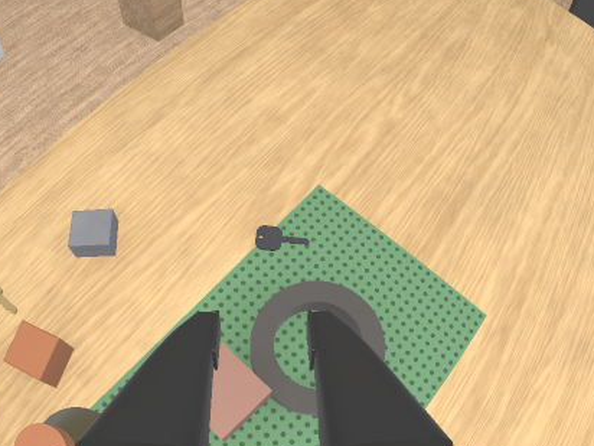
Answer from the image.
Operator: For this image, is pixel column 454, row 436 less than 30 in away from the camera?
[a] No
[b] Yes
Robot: b
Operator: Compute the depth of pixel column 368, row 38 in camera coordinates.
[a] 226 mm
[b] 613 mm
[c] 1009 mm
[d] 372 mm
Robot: b
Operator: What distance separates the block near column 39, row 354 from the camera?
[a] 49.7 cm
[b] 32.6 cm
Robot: b
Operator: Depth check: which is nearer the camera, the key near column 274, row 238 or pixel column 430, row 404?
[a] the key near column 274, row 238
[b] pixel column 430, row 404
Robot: b
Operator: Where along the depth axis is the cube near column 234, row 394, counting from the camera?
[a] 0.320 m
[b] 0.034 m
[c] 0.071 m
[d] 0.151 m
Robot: a
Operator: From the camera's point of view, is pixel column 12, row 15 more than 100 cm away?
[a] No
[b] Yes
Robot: b
